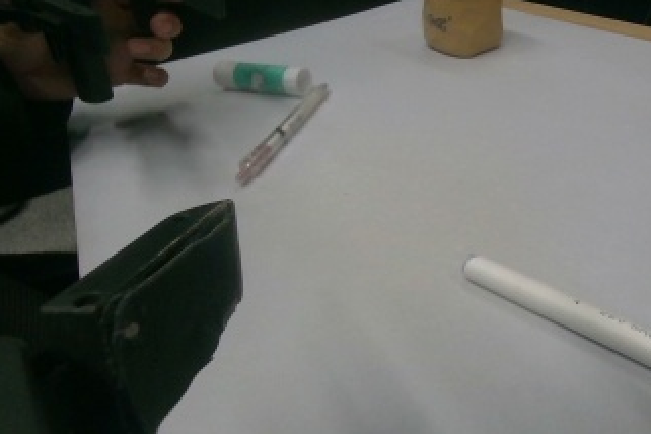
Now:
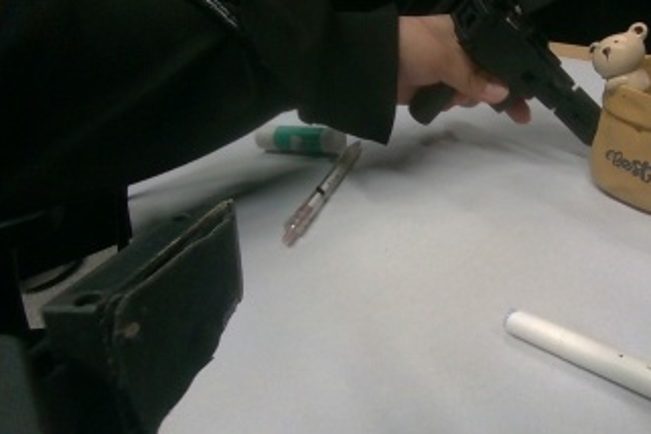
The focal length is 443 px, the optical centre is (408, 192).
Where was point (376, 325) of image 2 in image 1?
[330, 267]
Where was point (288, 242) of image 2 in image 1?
[243, 181]
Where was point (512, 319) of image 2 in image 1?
[470, 264]
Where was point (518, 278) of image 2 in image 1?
[480, 227]
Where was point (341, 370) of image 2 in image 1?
[291, 309]
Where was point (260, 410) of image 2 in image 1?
hidden
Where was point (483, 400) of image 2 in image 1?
[437, 343]
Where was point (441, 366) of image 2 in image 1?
[395, 308]
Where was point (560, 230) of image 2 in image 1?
[526, 182]
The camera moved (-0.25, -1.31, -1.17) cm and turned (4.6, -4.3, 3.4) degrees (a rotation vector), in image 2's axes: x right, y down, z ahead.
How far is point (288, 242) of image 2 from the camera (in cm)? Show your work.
Match in image 1: (243, 181)
Lens distortion: small
Without the rotation = (243, 181) rotated by (-4.6, 4.3, -3.4) degrees = (280, 225)
Parallax in y = 225 - 242 = -17 px
Pixels from centre = 225 - 192 = 33 px
Depth = (focal length · move down - pixels from centre · move ahead) / parallax = (443 · (-1.31) - 33 · (-1.17)) / (-17) = (-580.33 - (-38.61)) / (-17) = -541.72 / (-17) = 31.9 cm
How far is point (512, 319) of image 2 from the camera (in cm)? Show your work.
Match in image 1: (470, 264)
Lens distortion: small
Without the rotation = (470, 264) rotated by (-4.6, 4.3, -3.4) degrees = (511, 297)
Parallax in y = 297 - 319 = -22 px
Pixels from centre = 297 - 192 = 105 px
Depth = (focal length · move down - pixels from centre · move ahead) / parallax = (443 · (-1.31) - 105 · (-1.17)) / (-22) = (-580.33 - (-122.85)) / (-22) = -457.48 / (-22) = 20.8 cm
